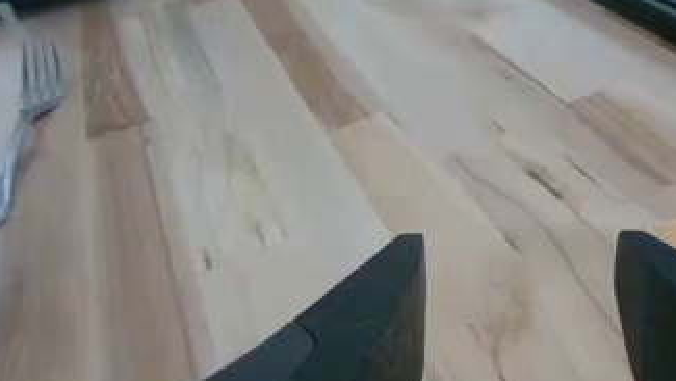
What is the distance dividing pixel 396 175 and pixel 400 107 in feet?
0.222

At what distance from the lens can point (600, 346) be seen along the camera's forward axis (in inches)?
9.70

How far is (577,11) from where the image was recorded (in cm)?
46.6

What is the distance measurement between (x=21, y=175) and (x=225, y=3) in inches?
9.65

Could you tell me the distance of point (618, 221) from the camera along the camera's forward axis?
0.963ft

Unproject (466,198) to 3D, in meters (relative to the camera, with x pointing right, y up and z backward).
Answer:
(0.064, -0.004, -0.330)

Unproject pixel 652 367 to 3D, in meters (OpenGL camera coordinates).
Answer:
(0.042, -0.024, -0.086)

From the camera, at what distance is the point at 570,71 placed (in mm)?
403

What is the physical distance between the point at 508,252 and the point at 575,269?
0.101 ft

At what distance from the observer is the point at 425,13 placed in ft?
1.672

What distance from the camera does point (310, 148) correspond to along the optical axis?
1.294 feet

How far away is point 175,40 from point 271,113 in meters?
0.163

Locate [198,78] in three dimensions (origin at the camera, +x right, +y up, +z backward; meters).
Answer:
(-0.095, 0.080, -0.493)

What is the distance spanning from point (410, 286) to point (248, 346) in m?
0.213

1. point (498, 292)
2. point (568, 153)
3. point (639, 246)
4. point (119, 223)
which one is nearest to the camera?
point (639, 246)

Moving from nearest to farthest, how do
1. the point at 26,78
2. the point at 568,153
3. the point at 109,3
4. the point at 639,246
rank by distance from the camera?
the point at 639,246
the point at 568,153
the point at 26,78
the point at 109,3

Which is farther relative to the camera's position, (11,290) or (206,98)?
(206,98)

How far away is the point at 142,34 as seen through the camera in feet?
1.902

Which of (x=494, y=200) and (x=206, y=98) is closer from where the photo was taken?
(x=494, y=200)

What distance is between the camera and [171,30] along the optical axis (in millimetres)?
573

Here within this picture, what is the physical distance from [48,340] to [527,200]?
8.68 inches

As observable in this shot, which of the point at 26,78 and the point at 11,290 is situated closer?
the point at 11,290

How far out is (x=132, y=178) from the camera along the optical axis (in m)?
0.409
